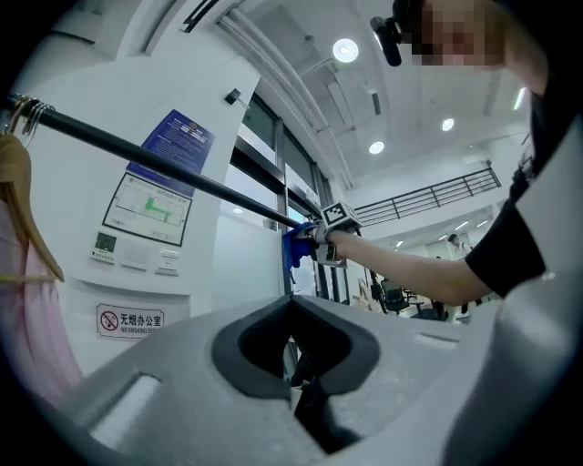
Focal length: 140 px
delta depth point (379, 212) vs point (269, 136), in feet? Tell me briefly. That's about 7.5ft.
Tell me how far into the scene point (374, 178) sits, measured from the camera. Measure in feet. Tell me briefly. Estimated at 15.5ft.
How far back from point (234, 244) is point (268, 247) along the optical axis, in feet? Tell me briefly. Estimated 1.1ft.
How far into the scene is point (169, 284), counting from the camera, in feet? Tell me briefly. It's roughly 1.2ft from the lens.
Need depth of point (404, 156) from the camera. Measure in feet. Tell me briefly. Roughly 12.6ft from the viewpoint.
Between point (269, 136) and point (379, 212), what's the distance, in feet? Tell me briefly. Close to 14.1ft.
